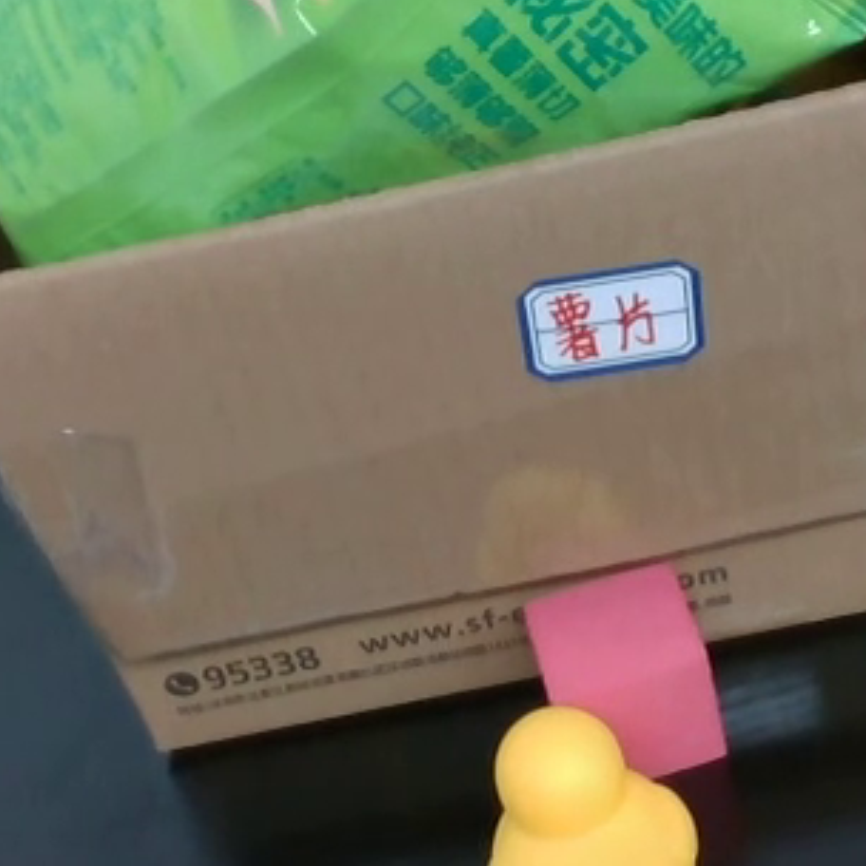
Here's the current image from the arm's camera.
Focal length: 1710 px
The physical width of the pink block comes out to 1.4 in.
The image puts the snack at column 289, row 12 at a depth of 12.8 in.
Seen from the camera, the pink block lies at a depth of 15.7 in.
